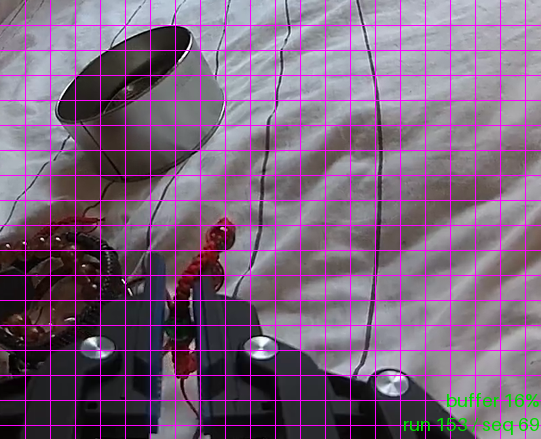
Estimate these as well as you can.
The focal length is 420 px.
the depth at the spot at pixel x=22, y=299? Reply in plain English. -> 14.1 cm from the camera.
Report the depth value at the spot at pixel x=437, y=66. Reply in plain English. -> That's 19.4 cm.
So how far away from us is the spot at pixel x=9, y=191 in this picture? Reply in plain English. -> I'd estimate 22.9 cm.
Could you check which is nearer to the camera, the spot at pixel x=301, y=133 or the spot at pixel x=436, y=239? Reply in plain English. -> The spot at pixel x=436, y=239 sits closer.
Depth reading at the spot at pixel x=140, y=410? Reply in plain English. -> I'd say 6.9 cm.
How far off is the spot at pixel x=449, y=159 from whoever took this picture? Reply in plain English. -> Depth: 16.5 cm.
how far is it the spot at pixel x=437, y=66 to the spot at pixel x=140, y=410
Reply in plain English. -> roughly 20.0 cm
